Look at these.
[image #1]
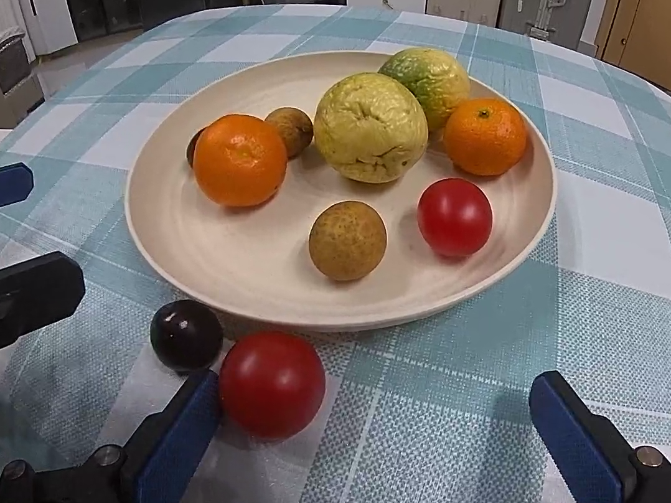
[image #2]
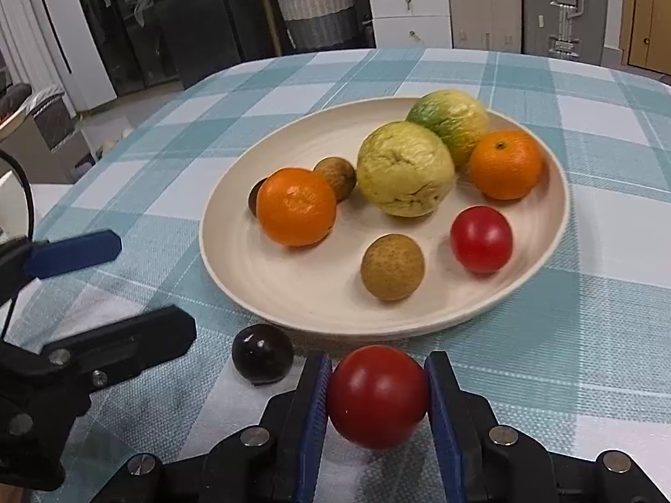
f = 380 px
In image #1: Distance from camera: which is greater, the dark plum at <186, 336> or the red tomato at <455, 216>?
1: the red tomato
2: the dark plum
1

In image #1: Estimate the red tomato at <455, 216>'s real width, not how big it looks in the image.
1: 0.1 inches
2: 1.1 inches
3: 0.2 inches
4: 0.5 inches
2

